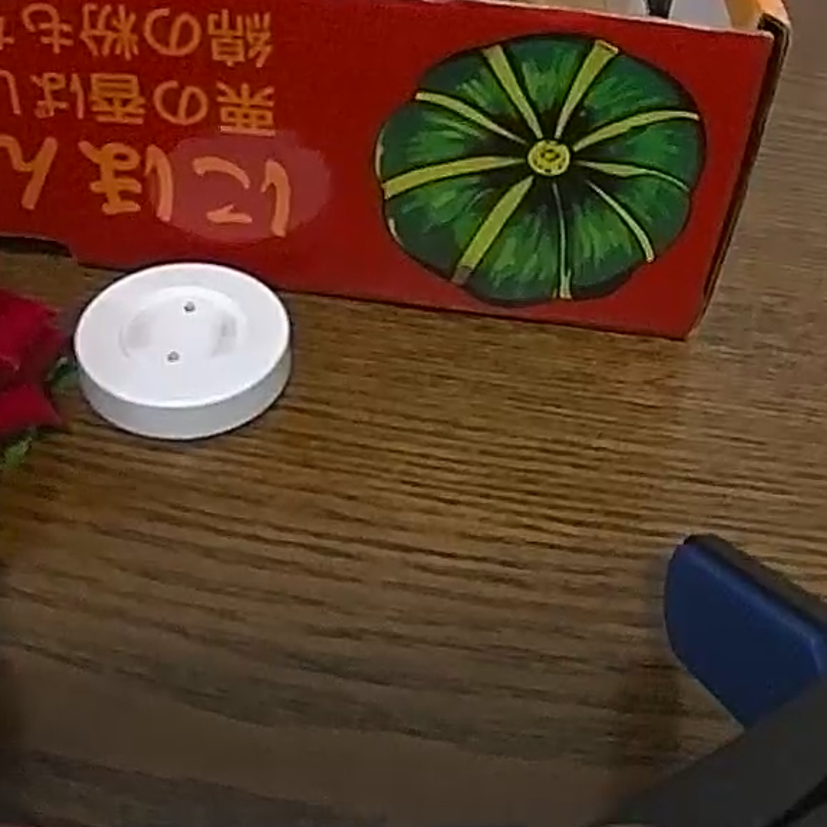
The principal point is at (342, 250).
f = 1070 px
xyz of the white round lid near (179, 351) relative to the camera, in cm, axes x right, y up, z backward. -2.6, -1.1, -19.6
